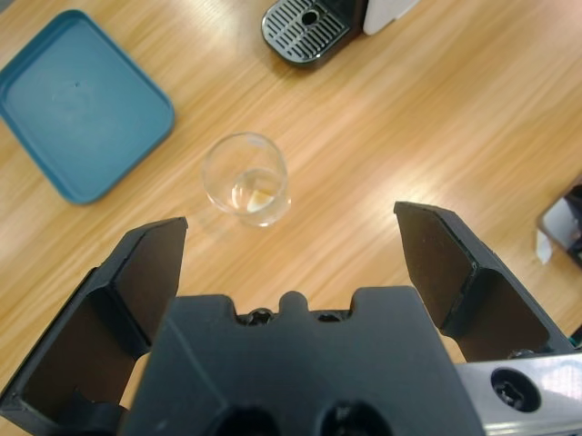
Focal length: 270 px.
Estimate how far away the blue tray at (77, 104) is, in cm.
33.1
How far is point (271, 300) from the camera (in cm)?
29.3
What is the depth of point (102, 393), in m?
0.07
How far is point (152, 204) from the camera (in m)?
0.31
